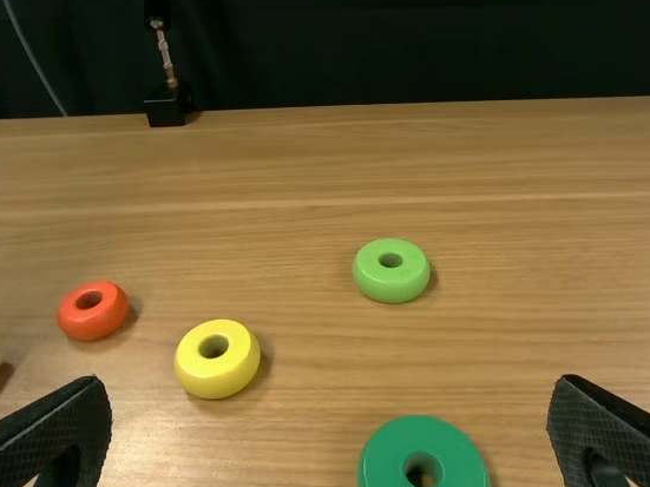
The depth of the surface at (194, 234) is 389 mm.
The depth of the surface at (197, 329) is 276 mm.
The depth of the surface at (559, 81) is 623 mm.
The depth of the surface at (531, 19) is 582 mm.
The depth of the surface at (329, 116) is 572 mm.
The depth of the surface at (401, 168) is 457 mm.
